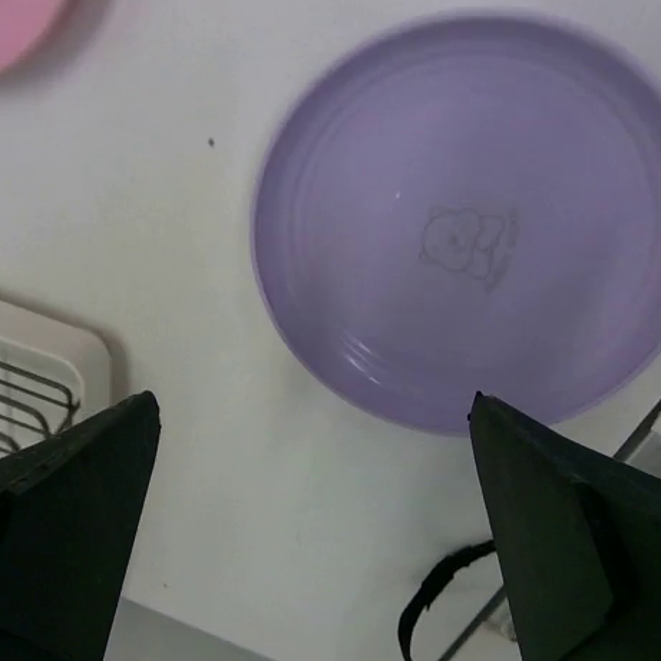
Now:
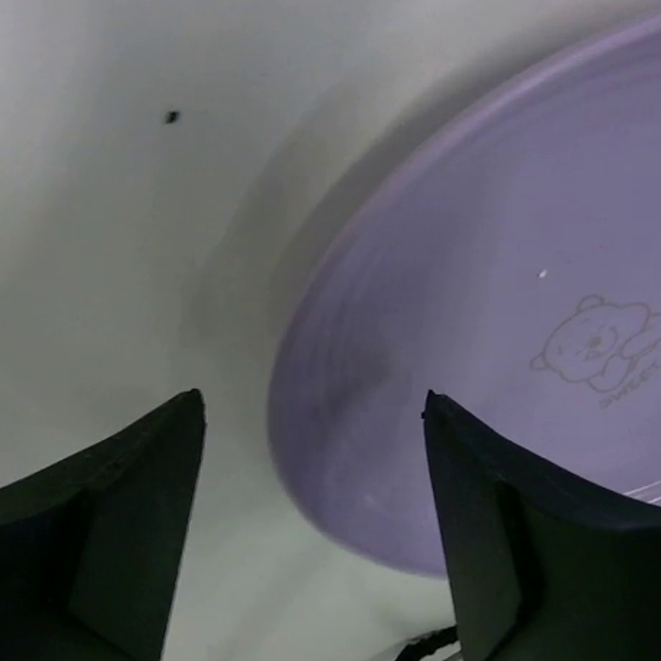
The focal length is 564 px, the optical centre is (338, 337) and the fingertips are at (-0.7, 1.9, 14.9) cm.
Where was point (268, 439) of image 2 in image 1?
[276, 325]
